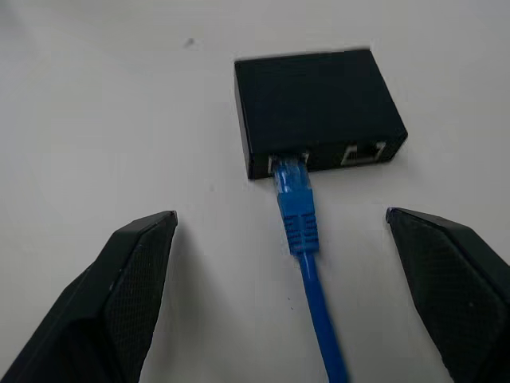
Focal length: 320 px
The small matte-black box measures 55 mm across.
